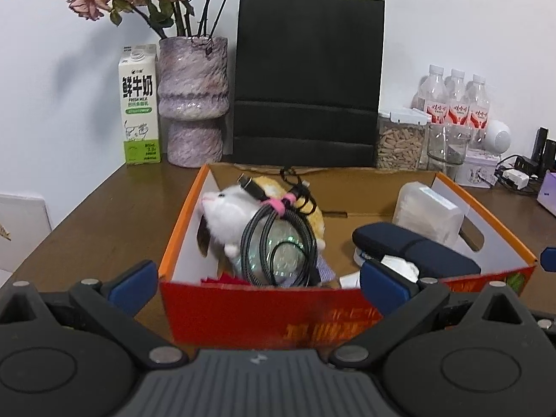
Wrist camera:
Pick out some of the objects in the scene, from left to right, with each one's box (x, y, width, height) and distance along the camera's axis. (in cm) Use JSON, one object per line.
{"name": "milk carton", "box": [119, 45, 42, 119], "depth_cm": 53.4}
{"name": "gray ceramic vase", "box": [158, 37, 71, 131], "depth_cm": 51.8}
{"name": "red cardboard box", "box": [159, 163, 377, 186], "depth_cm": 20.8}
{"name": "white plush toy", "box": [201, 185, 60, 77], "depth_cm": 27.3}
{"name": "coiled black cable", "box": [240, 168, 80, 119], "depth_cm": 28.2}
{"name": "clear food jar", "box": [376, 108, 55, 63], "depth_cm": 54.6}
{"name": "clear plastic container", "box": [393, 182, 71, 66], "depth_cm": 34.7}
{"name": "plastic water bottle", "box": [413, 65, 36, 58], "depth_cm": 57.5}
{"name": "plastic water bottle", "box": [446, 69, 23, 56], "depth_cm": 58.1}
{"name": "plastic water bottle", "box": [468, 74, 22, 73], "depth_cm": 57.8}

